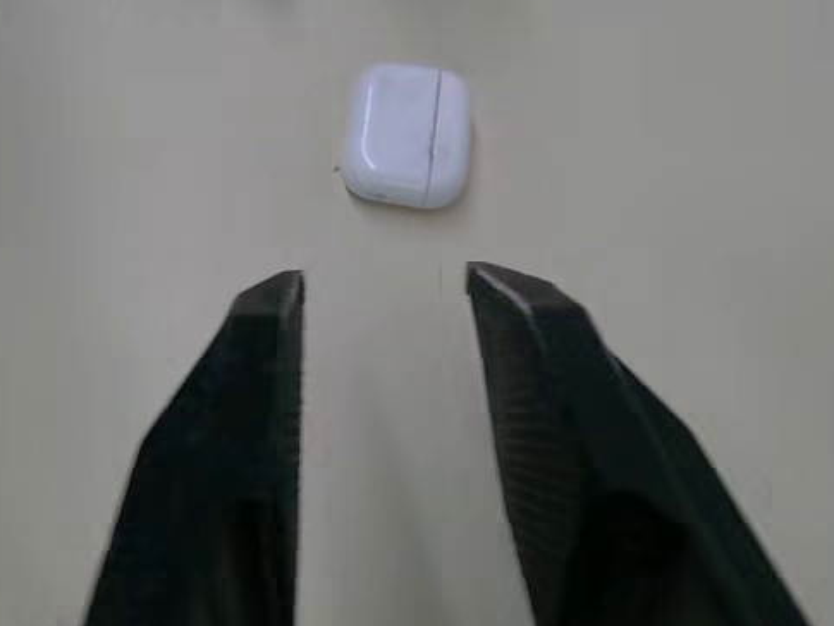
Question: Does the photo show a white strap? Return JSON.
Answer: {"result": false}

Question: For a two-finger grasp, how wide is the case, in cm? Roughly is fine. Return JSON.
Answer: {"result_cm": 4}

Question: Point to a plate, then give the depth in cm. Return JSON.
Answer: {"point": null, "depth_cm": null}

